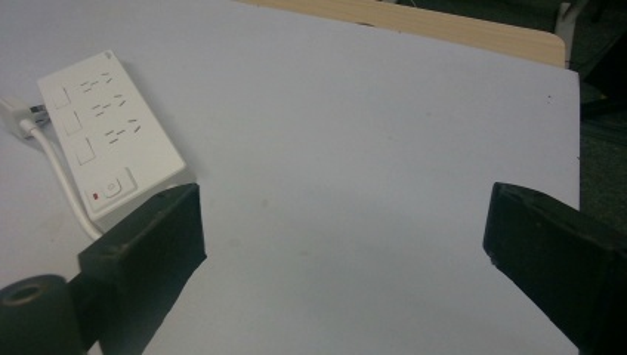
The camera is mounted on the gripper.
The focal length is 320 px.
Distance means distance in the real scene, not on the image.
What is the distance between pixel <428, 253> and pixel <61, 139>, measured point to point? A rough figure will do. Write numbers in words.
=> Thirty-five centimetres.
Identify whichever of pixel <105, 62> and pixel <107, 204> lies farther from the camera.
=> Pixel <105, 62>.
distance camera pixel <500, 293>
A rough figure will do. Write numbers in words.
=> Twenty-three centimetres.
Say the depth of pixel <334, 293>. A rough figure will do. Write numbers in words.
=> Twenty-four centimetres.
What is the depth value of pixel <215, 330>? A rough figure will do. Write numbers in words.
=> Twenty-three centimetres.
